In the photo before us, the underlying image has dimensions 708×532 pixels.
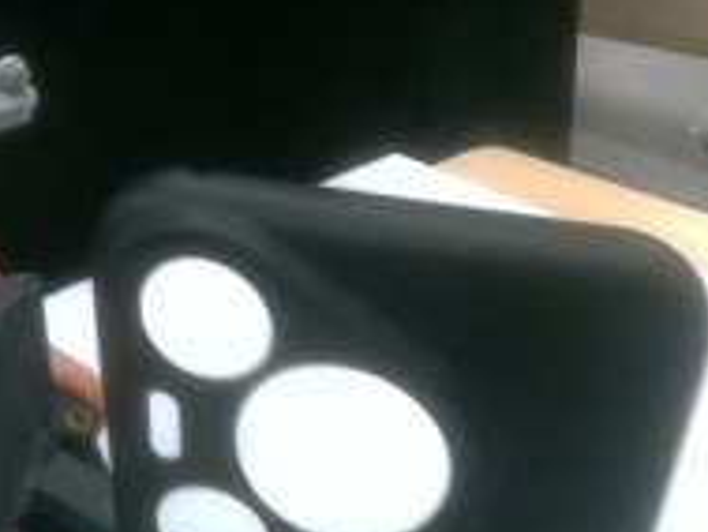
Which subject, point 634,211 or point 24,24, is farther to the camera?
point 24,24

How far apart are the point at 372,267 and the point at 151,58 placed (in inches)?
45.50

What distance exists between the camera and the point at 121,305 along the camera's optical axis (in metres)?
0.108

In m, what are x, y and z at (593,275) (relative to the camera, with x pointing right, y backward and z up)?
(0.025, -0.086, -0.001)

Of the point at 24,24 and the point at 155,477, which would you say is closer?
the point at 155,477

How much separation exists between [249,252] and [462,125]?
5.359 ft

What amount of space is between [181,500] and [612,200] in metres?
0.488

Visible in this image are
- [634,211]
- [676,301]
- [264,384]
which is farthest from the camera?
[634,211]

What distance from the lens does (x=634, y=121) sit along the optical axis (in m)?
2.315

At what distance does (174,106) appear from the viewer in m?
1.223

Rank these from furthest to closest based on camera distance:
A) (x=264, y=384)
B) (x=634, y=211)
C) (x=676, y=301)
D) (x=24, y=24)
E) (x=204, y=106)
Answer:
(x=204, y=106) > (x=24, y=24) > (x=634, y=211) > (x=264, y=384) > (x=676, y=301)

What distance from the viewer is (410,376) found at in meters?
0.100

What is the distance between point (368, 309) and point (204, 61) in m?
1.219

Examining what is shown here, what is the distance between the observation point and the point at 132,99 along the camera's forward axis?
115.5 centimetres

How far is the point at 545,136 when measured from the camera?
1.522 m

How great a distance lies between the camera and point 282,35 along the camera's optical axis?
4.512 ft

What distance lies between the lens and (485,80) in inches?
61.69

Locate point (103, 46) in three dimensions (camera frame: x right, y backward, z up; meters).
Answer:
(-0.341, -1.103, 0.298)

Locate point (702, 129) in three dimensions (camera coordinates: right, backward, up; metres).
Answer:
(0.948, -2.194, 0.373)

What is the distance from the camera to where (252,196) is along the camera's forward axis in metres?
0.100

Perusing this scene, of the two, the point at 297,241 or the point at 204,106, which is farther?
the point at 204,106

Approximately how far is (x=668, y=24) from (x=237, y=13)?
99.2cm

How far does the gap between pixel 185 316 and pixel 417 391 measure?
0.031 meters
